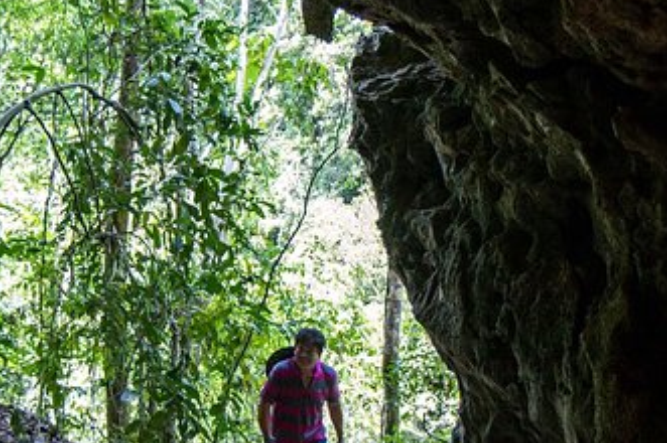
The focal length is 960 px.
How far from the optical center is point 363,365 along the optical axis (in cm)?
1541

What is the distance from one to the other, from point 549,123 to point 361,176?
501 inches

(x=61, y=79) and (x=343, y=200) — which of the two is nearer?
(x=61, y=79)

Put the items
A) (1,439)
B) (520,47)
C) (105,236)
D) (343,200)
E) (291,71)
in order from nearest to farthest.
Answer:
(520,47), (105,236), (1,439), (291,71), (343,200)

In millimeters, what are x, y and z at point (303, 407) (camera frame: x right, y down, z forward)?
(-262, 1625, 8322)

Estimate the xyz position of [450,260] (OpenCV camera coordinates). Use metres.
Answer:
(0.57, 0.19, 4.68)

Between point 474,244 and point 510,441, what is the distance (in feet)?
3.76

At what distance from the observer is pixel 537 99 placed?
10.9 feet

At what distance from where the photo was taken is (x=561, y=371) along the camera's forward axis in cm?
379

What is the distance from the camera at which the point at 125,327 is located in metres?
7.92

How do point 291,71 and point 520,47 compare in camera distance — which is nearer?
point 520,47

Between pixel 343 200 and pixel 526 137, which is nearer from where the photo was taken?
pixel 526 137

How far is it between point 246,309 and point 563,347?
6.61 meters

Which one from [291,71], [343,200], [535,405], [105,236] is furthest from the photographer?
[343,200]

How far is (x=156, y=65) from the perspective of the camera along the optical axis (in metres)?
9.13

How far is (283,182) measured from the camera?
18.3 meters

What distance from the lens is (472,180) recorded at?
4.43 meters

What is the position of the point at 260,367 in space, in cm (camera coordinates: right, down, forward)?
(-97, 196, 1286)

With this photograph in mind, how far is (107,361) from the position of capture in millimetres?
8369

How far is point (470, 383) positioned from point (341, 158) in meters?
12.0

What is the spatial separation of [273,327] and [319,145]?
17.2ft

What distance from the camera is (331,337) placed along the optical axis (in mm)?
13468

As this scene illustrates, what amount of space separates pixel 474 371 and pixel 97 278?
14.2 feet
